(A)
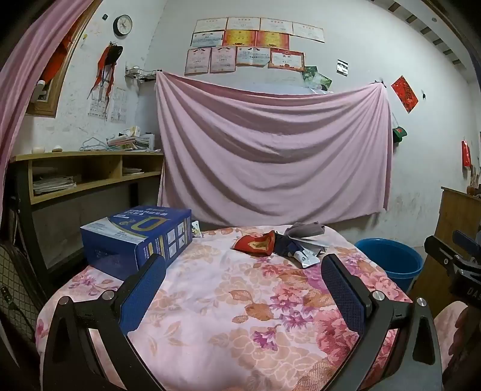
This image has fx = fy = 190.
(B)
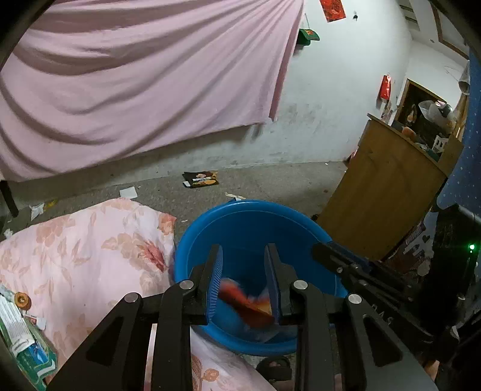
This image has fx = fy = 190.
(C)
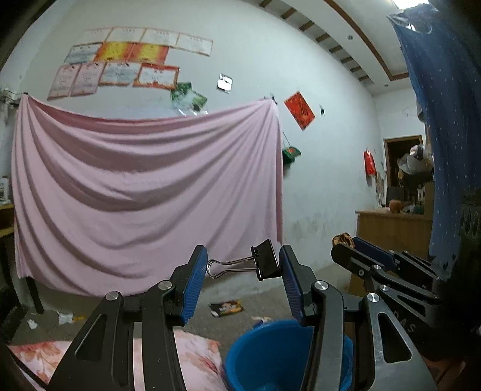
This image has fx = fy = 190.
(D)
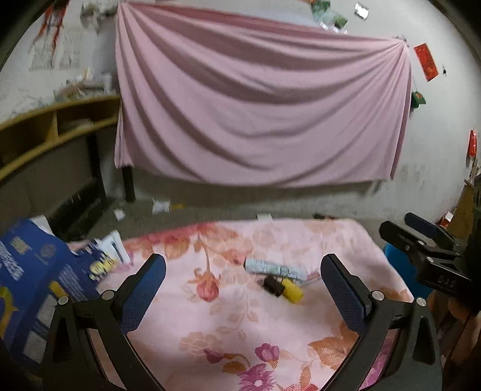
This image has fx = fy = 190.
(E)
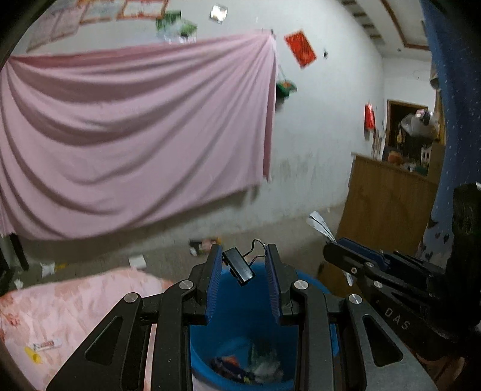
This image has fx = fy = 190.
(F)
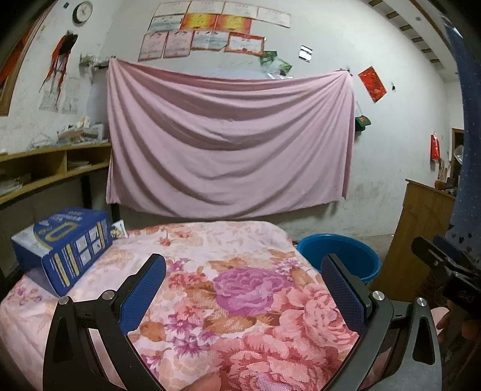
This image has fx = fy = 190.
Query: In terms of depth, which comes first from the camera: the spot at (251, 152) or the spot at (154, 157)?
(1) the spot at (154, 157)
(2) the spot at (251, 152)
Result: 1
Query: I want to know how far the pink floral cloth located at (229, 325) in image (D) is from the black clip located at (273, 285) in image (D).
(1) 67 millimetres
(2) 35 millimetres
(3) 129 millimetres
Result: 1
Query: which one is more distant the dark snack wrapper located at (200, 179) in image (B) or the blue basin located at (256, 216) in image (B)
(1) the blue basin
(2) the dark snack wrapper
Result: 2
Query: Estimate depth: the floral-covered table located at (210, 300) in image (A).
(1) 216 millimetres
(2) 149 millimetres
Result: 1
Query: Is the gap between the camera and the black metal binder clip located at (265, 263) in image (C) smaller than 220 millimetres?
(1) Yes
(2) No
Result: 1
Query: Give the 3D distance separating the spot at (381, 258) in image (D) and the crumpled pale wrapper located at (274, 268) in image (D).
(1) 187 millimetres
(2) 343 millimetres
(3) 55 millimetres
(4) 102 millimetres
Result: 1
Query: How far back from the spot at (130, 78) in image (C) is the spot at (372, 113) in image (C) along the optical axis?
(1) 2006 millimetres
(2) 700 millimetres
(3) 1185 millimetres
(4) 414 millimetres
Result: 1
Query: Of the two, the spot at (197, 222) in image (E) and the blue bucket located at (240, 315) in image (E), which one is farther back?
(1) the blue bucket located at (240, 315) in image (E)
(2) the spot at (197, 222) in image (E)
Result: 2
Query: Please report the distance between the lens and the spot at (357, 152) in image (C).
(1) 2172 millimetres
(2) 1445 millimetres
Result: 1
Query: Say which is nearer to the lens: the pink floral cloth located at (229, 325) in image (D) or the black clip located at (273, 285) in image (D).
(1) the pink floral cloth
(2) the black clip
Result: 1
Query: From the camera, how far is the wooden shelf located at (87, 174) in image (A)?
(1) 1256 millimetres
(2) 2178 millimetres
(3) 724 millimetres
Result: 3
